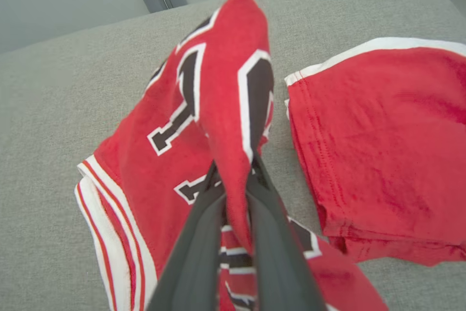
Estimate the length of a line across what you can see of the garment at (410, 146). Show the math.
True size ≈ 18.0 cm
Edges: (374, 39), (448, 260)
Size in the image = √((448 - 374)² + (260 - 39)²) = 233 px
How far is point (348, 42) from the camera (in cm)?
25.4
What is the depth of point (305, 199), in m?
0.200
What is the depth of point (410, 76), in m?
0.181
